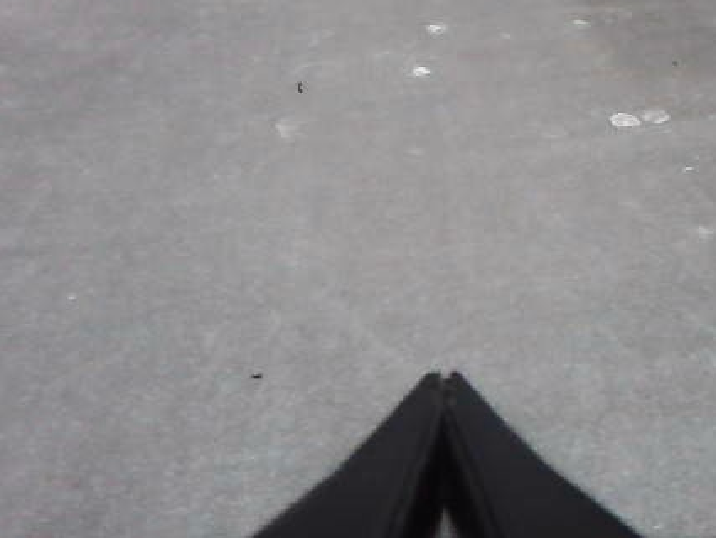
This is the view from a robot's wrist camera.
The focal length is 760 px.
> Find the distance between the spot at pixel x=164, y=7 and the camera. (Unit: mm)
602 mm.
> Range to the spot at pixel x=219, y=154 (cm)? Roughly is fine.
41 cm.
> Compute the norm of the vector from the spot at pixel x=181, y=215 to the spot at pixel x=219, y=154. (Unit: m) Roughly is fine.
0.06 m.
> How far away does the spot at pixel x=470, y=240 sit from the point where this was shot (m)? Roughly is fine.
0.33 m.
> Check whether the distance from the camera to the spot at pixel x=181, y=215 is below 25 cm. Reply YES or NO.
NO.
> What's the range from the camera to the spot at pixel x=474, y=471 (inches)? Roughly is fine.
4 in.
